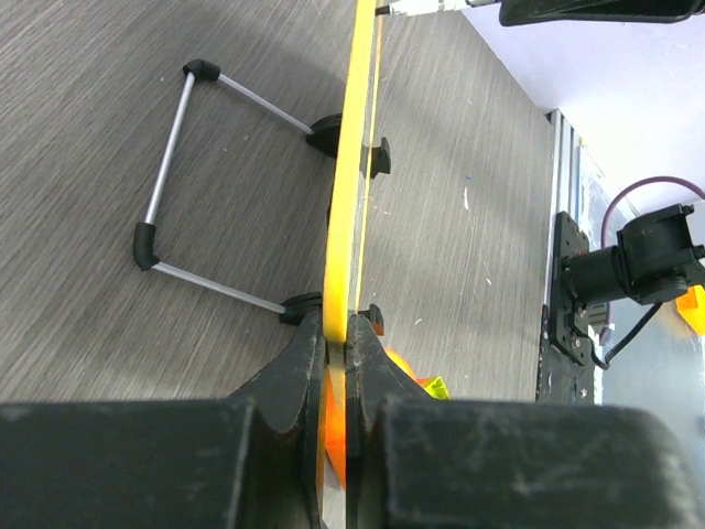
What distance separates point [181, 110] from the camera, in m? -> About 0.300 meters
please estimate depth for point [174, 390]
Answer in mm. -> About 252 millimeters
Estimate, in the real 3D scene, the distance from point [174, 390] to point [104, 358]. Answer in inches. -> About 1.6 inches
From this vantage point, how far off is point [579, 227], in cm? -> About 67.2 centimeters
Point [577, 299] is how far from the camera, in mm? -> About 571 millimeters
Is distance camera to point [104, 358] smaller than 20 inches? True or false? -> True
